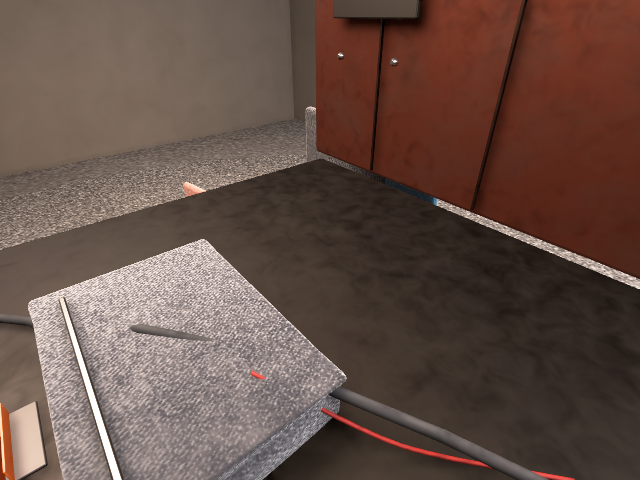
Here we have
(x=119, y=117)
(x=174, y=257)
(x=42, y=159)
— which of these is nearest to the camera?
(x=174, y=257)

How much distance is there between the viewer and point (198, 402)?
44.3 cm

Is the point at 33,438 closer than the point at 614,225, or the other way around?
the point at 33,438

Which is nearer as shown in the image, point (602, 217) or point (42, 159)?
point (602, 217)

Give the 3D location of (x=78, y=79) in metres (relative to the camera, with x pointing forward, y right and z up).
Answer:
(3.359, -2.267, 1.506)

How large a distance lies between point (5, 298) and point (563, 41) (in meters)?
1.320

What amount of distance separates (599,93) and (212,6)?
4.140m

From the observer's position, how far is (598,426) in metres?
0.518

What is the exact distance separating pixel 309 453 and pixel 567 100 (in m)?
0.899

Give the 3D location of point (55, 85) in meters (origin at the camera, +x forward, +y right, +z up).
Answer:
(3.271, -2.418, 1.412)

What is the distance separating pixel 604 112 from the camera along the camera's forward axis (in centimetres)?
76.9

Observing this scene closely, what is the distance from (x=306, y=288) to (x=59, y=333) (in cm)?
43.7

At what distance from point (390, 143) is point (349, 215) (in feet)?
1.207

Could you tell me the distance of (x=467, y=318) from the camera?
2.300 feet

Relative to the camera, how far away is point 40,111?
3.280 m

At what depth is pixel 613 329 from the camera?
67.5cm

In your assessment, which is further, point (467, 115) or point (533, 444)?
point (467, 115)

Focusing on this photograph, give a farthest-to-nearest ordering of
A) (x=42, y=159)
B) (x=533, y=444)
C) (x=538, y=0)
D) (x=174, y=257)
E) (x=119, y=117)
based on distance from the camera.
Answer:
(x=119, y=117) → (x=42, y=159) → (x=538, y=0) → (x=174, y=257) → (x=533, y=444)

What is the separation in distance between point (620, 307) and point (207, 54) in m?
4.355

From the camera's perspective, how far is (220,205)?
1.116 metres

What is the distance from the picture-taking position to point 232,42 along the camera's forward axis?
161.59 inches

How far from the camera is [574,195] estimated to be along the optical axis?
0.868m

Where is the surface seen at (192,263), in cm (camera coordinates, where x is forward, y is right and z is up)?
(68.9, -24.5, -4.5)
